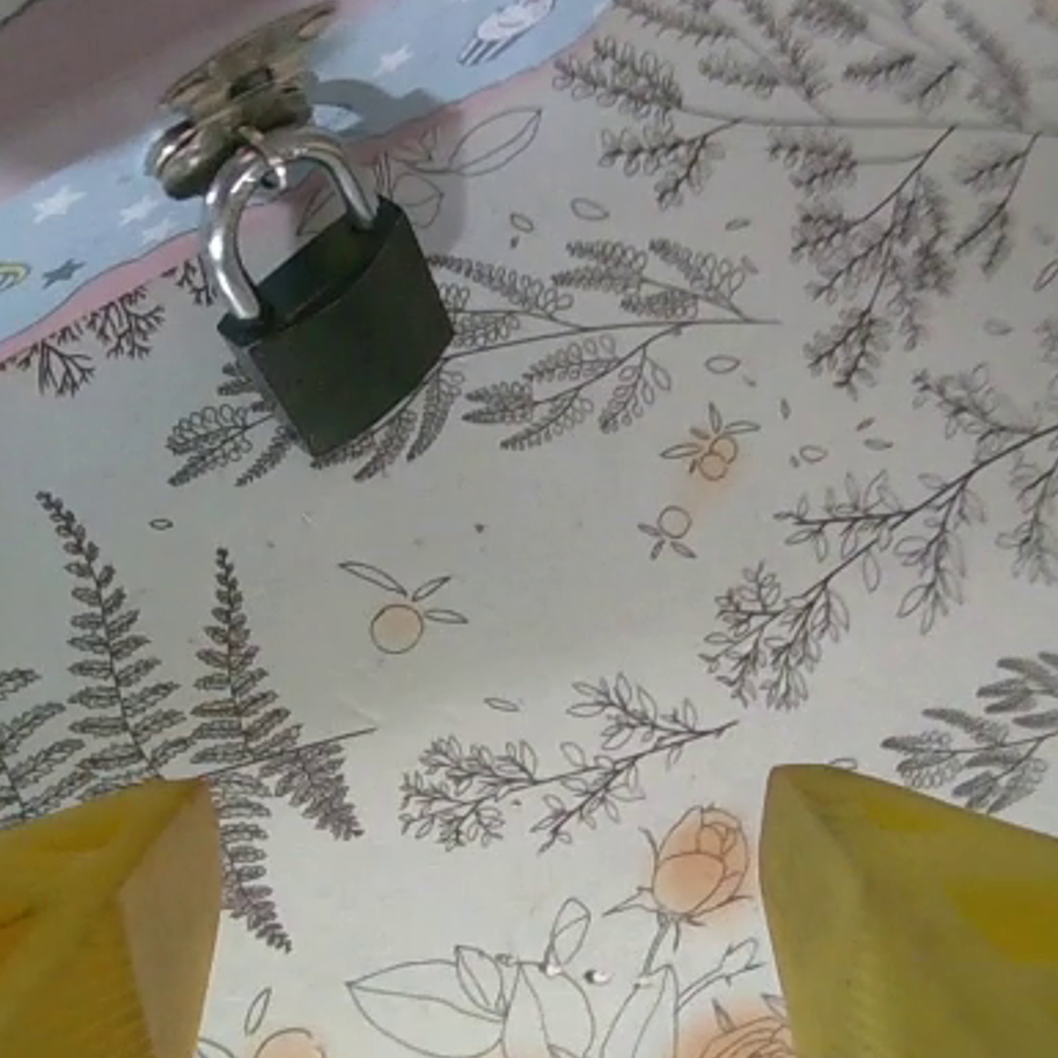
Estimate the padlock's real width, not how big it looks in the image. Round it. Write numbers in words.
Three centimetres
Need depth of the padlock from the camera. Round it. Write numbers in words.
Fifteen centimetres
